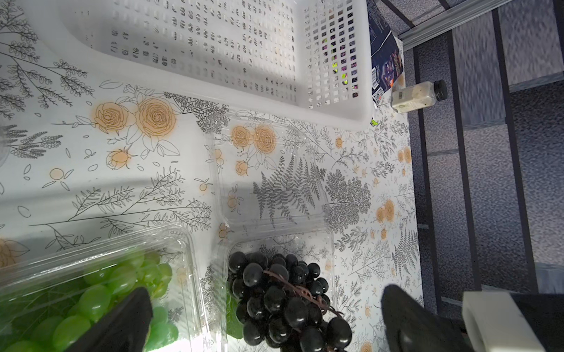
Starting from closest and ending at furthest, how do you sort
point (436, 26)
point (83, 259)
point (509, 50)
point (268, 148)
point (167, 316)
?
1. point (83, 259)
2. point (167, 316)
3. point (268, 148)
4. point (509, 50)
5. point (436, 26)

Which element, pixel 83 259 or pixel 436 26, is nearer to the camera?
pixel 83 259

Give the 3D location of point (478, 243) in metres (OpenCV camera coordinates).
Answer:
(0.460, 0.147, 0.617)

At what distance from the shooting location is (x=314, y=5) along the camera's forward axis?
375mm

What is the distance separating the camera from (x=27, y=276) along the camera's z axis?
0.567 ft

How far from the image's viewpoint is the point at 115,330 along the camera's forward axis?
0.073m

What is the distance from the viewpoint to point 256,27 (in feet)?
1.085

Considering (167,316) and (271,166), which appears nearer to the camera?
(167,316)

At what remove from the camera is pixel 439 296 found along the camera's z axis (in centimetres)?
67.7

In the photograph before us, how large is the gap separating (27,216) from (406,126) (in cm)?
73.2

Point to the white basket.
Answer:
[335,111]

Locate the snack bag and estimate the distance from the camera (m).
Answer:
[385,56], 0.495 m

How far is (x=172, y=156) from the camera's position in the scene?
0.832 feet

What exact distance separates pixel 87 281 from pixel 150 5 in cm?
25.5

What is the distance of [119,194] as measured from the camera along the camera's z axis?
0.721 ft

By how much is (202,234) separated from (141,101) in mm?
151

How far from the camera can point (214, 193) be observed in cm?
28.6

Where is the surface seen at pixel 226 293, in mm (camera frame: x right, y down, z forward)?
(-65, 126, 279)

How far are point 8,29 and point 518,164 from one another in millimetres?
837
